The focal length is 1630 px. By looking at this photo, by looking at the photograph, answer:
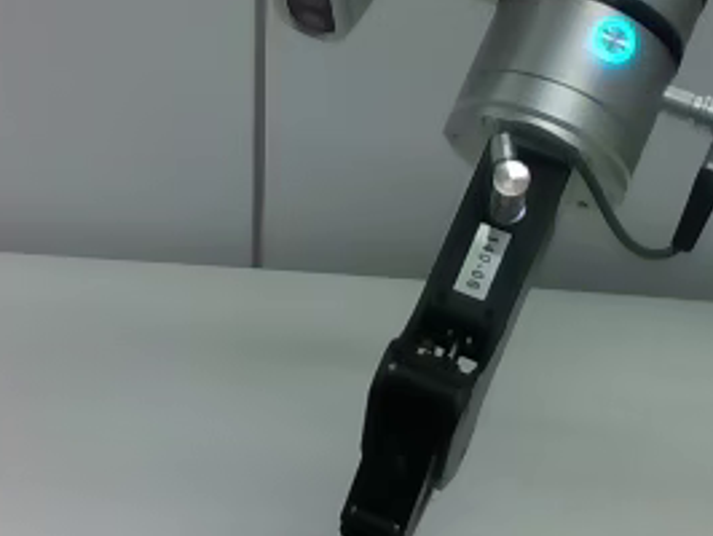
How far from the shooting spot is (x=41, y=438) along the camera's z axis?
2.030 ft

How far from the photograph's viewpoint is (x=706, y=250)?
2.716ft

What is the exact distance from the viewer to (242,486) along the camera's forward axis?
583 millimetres

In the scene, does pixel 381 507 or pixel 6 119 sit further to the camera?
pixel 6 119

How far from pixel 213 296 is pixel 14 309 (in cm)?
9.4

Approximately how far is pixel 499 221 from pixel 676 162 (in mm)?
405

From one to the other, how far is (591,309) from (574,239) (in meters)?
0.064

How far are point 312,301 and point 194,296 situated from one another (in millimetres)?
57

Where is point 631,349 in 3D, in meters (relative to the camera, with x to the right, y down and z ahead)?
(0.122, 0.036, 0.728)

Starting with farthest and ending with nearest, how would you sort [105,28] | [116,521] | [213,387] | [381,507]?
[105,28]
[213,387]
[116,521]
[381,507]

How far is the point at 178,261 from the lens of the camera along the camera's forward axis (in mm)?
860

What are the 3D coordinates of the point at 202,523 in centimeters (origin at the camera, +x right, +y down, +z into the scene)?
(-5.3, 8.7, 55.4)

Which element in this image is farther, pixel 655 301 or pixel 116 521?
pixel 655 301

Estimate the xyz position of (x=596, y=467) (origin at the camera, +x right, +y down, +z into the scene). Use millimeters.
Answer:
(89, 74, 607)

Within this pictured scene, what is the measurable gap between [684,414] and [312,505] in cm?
17.5

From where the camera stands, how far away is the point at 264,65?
0.823 metres

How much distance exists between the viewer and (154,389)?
667mm

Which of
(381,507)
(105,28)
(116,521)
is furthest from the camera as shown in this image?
(105,28)

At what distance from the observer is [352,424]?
2.098 feet

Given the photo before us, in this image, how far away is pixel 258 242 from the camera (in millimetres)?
855

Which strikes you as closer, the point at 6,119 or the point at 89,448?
the point at 89,448

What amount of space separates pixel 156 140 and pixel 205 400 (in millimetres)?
222

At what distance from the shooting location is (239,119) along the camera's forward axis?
2.733ft
